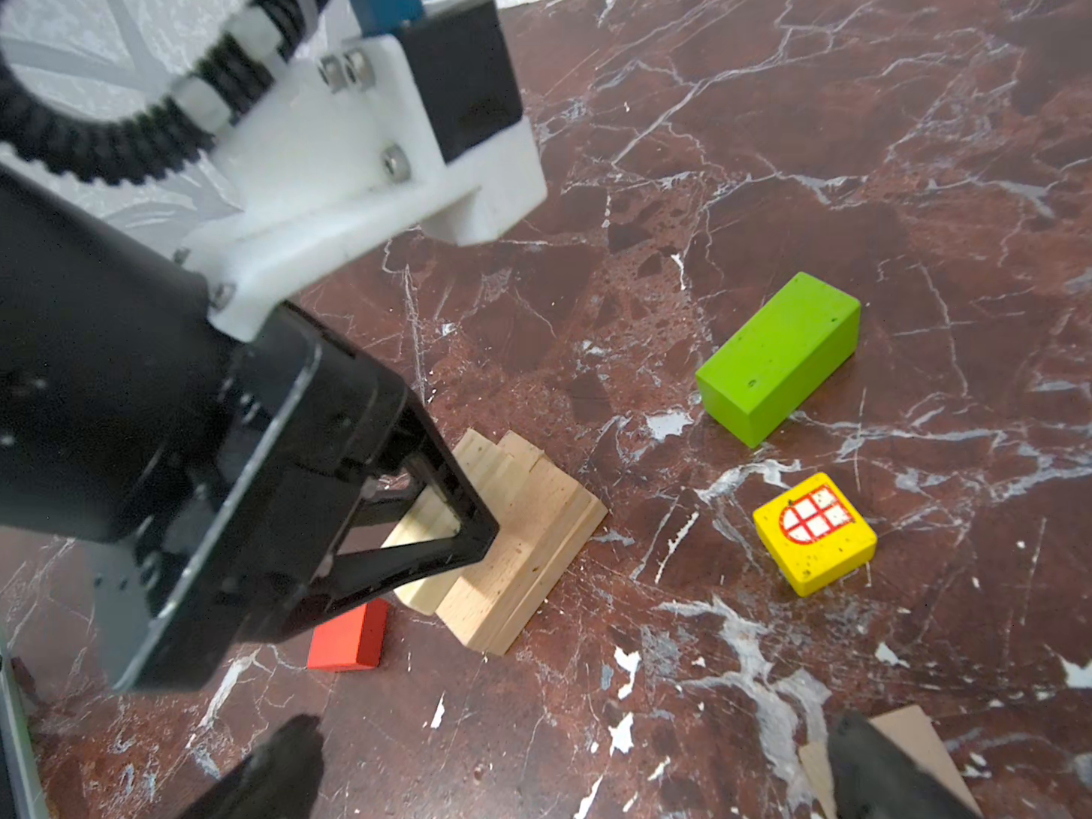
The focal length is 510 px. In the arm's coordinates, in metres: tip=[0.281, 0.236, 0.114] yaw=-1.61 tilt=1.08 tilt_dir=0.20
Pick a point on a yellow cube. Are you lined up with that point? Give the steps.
Yellow cube: at (816, 535)
Spot straight below the gripper: (688, 762)
Offset right in the image ≈ 0.058 m
Offset up in the image ≈ 0.061 m
Image right, in the arm's axes = (cos(yaw), sin(yaw)) = (cos(-1.61), sin(-1.61)) = (-0.039, -0.999)
Image up, in the arm's axes = (-sin(yaw), cos(yaw)) = (0.999, -0.039)
Move = offset right × image right + offset up × image up = 0.058 × (-0.039, -0.999) + 0.061 × (0.999, -0.039) = (0.059, -0.060) m
Goal = tip + move = (0.281, 0.236) + (0.059, -0.060) = (0.340, 0.176) m
Length of the move = √(0.059² + (-0.060)²) = 0.084 m
Lined up (within 0.02 m)? 0.084 ≥ 0.02, so no
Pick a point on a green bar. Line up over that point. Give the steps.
Green bar: at (796, 341)
Spot straight below the gripper: (688, 762)
Offset right in the image ≈ 0.068 m
Offset up in the image ≈ 0.133 m
Image right, in the arm's axes = (cos(yaw), sin(yaw)) = (cos(-1.61), sin(-1.61)) = (-0.039, -0.999)
Image up, in the arm's axes = (-sin(yaw), cos(yaw)) = (0.999, -0.039)
Move = offset right × image right + offset up × image up = 0.068 × (-0.039, -0.999) + 0.133 × (0.999, -0.039) = (0.130, -0.073) m
Goal = tip + move = (0.281, 0.236) + (0.130, -0.073) = (0.411, 0.163) m
Length of the move = √(0.130² + (-0.073)²) = 0.149 m
Lined up before moving (within 0.02 m)? 0.149 ≥ 0.02, so no
